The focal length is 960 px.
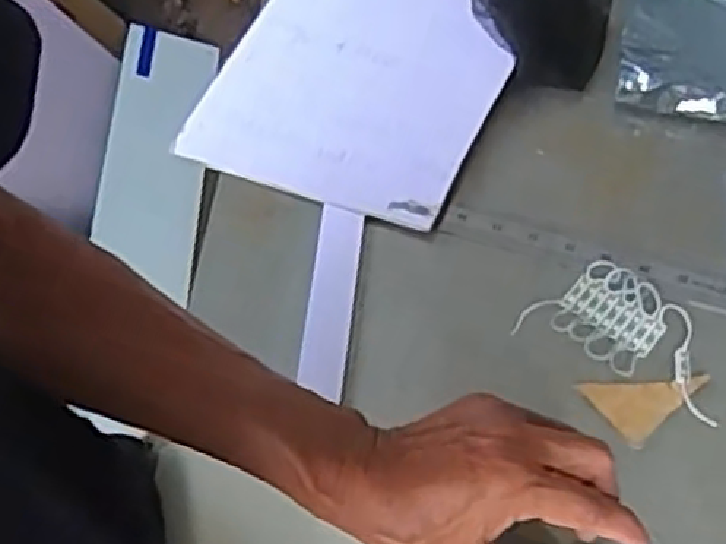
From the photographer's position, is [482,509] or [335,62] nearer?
[482,509]

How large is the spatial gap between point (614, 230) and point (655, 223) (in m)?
0.03

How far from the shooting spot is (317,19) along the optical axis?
29.14 inches

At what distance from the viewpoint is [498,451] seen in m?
0.44

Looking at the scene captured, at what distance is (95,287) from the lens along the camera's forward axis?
1.474 feet

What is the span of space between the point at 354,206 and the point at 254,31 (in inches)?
7.25

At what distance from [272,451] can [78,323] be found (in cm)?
10.2

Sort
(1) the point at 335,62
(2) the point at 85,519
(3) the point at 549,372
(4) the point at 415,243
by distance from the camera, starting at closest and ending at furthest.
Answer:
(2) the point at 85,519
(3) the point at 549,372
(4) the point at 415,243
(1) the point at 335,62

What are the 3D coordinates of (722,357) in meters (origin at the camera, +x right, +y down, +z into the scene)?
(0.218, 0.052, 0.559)

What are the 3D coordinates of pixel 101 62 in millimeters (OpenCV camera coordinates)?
(-427, -348, 1676)

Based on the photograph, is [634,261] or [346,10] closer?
[634,261]

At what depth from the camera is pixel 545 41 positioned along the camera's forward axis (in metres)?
0.68

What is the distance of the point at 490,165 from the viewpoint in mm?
653

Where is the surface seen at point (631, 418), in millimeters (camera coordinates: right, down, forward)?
(159, 87, 552)

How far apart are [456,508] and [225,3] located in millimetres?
1546

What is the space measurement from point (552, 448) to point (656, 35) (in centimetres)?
37.3

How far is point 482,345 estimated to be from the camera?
0.59m

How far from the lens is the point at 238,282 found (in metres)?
0.70

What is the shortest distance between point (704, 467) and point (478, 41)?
33.8 cm

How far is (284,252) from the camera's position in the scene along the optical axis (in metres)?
0.68

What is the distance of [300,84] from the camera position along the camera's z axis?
0.71 meters

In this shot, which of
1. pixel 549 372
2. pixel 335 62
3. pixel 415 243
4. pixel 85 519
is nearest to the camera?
pixel 85 519

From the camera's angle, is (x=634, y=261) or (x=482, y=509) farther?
(x=634, y=261)
